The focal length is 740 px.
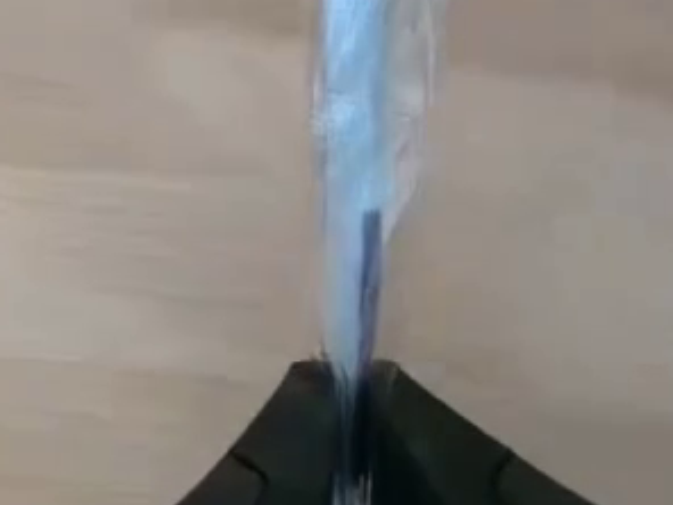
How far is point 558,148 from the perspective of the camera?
0.540ft

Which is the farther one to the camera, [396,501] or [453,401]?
[453,401]

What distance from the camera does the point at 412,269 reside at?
16.7cm

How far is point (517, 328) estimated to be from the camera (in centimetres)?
16.5

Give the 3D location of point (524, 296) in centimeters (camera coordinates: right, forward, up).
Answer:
(4.0, 16.5, -1.0)

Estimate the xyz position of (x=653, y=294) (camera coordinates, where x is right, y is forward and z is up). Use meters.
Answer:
(0.067, 0.162, -0.009)

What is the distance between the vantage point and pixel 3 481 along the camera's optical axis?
17.5 cm

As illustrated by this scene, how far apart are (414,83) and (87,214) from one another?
0.273ft

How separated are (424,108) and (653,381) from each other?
76mm

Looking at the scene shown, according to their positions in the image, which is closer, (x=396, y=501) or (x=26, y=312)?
(x=396, y=501)

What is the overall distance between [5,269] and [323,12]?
9.9 centimetres

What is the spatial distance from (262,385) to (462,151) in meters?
0.070

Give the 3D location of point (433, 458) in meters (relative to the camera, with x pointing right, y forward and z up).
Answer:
(0.009, 0.074, -0.020)

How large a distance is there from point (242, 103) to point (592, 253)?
85 mm

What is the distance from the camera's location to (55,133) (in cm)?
17.5

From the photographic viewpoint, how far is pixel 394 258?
6.59 inches

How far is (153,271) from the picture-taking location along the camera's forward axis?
172 millimetres

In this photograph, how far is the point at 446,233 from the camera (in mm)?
166

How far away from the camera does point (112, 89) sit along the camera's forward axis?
6.86 inches

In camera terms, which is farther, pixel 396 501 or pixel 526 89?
pixel 526 89

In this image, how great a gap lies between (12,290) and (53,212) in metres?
0.022
